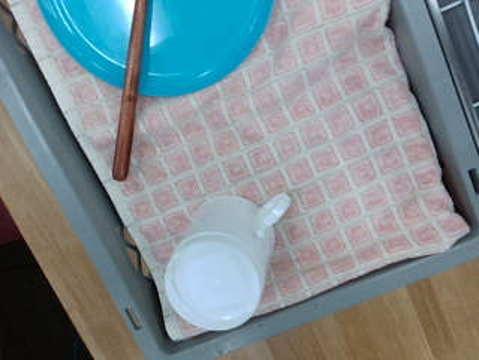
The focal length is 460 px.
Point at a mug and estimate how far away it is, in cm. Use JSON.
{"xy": [225, 263], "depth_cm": 30.1}
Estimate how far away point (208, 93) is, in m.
0.35
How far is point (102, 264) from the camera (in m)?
0.36
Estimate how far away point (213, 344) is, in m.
0.37
